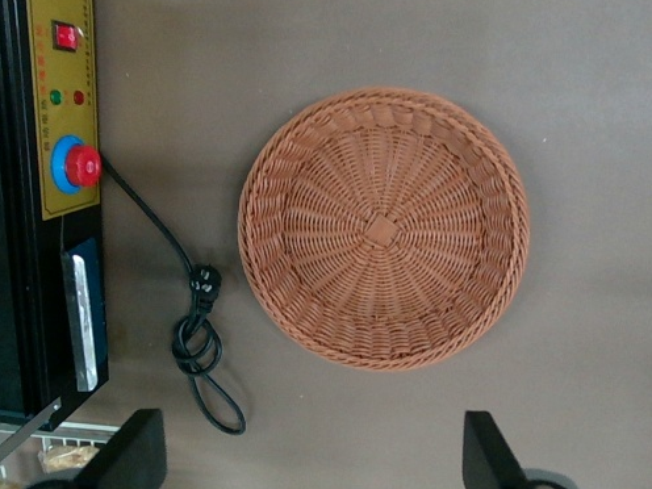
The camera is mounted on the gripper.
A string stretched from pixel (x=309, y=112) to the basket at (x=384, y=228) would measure 14.4 centimetres.
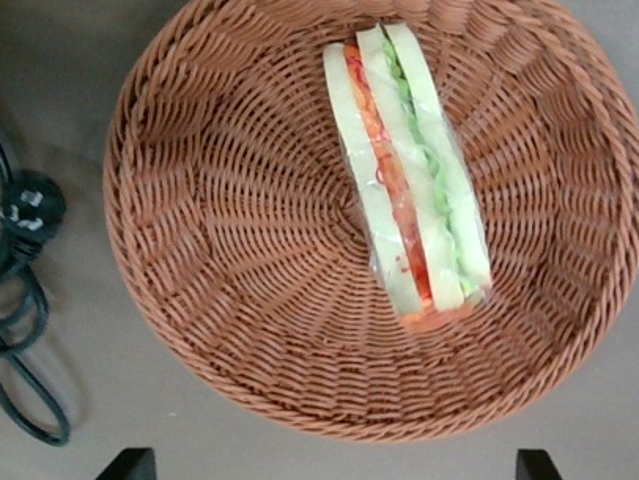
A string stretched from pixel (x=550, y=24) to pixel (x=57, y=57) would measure 27.1 centimetres.
